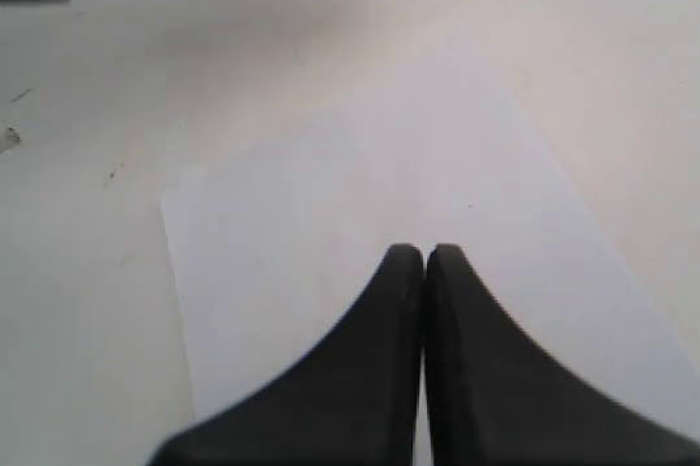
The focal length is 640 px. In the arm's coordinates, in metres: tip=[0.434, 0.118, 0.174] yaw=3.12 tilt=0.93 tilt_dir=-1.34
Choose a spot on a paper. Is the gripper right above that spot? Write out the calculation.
Paper: at (430, 157)
Going straight down, the gripper lands at: (547, 439)
Gap right in the picture: about -0.051 m
Gap up in the picture: about 0.145 m
Picture right, in the arm's axes = (cos(yaw), sin(yaw)) = (cos(3.12), sin(3.12)) = (-1.000, 0.022)
Picture up, in the arm's axes = (-sin(yaw), cos(yaw)) = (-0.022, -1.000)
Move = gap right * picture right + gap up * picture up = -0.051 * (-1.000, 0.022) + 0.145 * (-0.022, -1.000) = (0.048, -0.146) m
Target = tip + move = (0.434, 0.118) + (0.048, -0.146) = (0.482, -0.028) m
Distance to move = sqrt(0.048^2 + (-0.146)^2) = 0.154 m
Lined up (within 0.02 m)? 0.154 >= 0.02, so no
